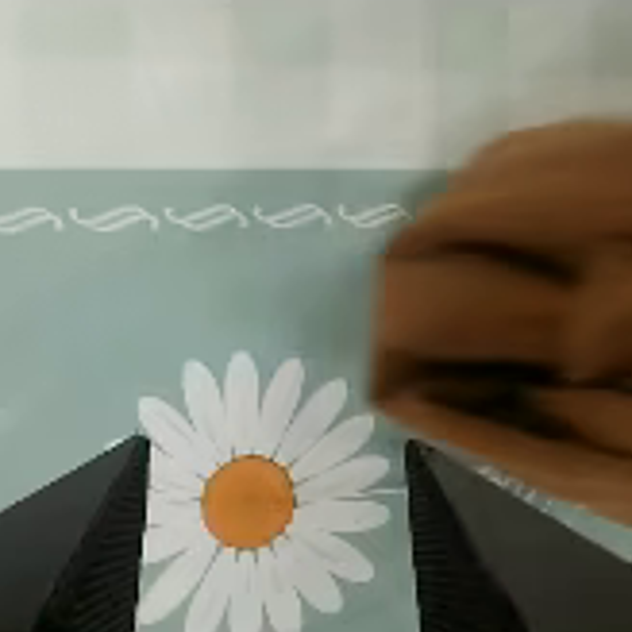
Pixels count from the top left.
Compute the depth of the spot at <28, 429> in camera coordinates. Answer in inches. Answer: 13 inches.
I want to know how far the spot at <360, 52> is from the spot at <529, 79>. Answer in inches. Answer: 3 inches.
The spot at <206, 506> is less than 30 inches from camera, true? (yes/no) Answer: Yes.
